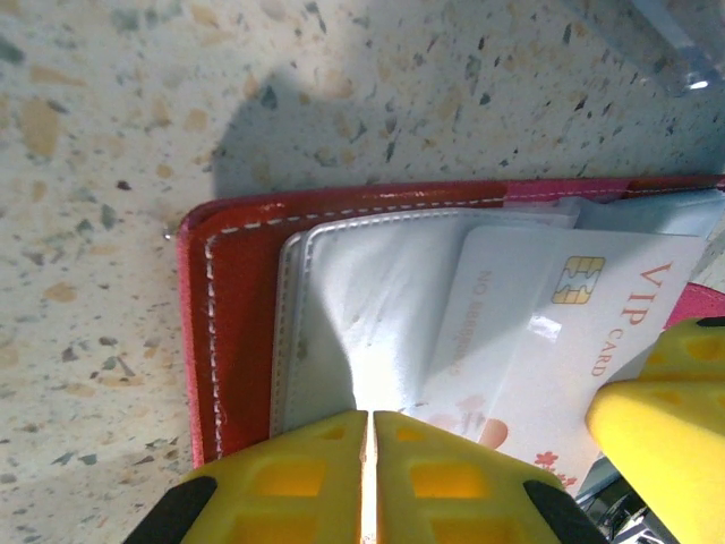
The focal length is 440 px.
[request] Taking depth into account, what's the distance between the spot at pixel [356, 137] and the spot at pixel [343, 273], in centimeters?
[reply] 2.0 cm
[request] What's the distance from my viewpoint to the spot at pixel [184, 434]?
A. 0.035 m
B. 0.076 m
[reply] B
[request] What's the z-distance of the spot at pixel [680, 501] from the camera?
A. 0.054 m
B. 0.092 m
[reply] B
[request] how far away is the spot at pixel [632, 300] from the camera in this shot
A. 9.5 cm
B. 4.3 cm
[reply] A
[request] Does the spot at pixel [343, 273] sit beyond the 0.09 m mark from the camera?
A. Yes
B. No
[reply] B
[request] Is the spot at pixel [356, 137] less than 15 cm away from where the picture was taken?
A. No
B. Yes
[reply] B
